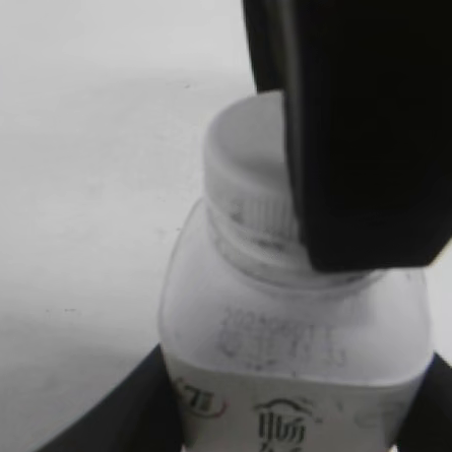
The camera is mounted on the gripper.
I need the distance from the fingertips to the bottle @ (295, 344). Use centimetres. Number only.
3.6
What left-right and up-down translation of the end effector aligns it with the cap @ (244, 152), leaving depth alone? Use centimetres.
0.9 to the left / 5.7 up
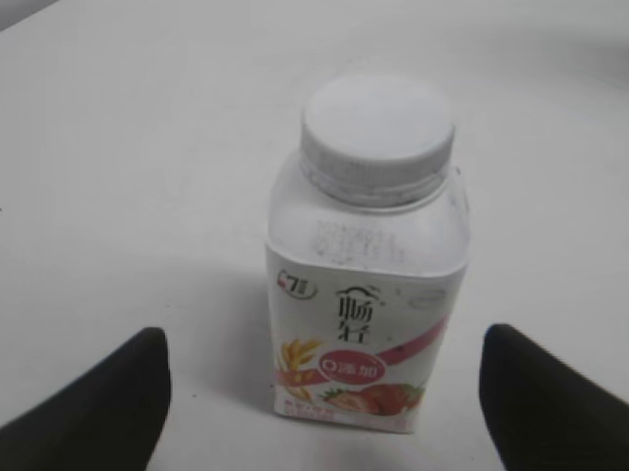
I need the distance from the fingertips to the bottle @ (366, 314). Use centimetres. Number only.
1.7
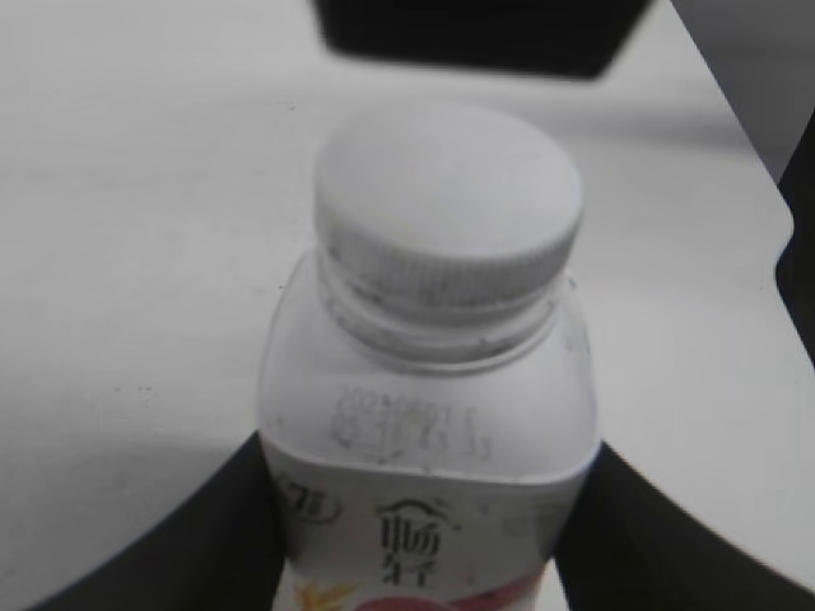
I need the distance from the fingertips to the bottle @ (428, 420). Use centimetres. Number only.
3.7
